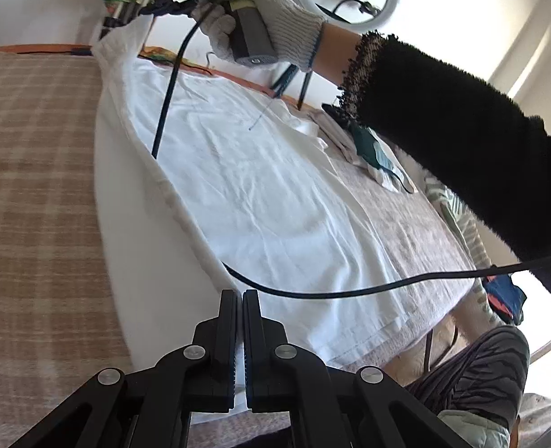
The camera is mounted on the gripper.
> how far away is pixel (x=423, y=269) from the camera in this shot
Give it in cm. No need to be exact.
about 41 centimetres
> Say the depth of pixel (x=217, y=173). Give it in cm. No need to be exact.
about 26 centimetres
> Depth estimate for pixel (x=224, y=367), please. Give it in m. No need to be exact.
about 0.07 metres
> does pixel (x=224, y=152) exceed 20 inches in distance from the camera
no
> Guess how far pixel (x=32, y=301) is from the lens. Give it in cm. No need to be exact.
about 11 centimetres
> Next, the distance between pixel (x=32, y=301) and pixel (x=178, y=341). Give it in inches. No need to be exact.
about 4 inches
